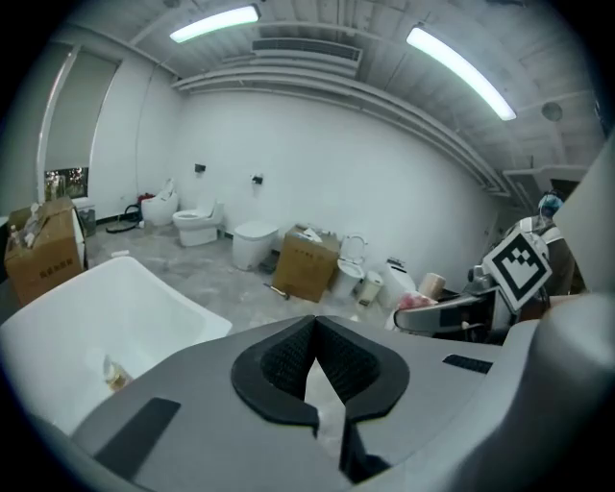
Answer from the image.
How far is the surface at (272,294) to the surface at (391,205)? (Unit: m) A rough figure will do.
2.0
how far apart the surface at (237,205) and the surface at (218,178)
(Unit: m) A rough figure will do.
0.6
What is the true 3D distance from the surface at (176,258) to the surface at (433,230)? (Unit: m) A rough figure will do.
3.7
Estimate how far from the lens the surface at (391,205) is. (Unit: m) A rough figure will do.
1.9
